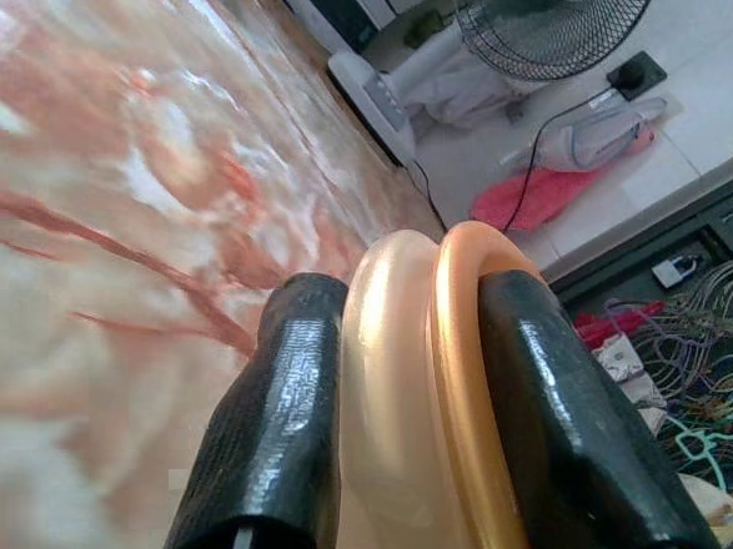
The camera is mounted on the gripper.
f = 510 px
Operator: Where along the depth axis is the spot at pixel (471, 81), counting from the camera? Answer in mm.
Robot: 1093 millimeters
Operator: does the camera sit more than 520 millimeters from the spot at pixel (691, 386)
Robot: Yes
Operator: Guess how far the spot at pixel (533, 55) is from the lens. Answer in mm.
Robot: 852 millimeters
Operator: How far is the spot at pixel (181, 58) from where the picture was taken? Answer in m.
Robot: 0.379 meters
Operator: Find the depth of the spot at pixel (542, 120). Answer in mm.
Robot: 1068 millimeters
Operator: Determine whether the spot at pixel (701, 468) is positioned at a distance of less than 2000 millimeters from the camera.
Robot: Yes
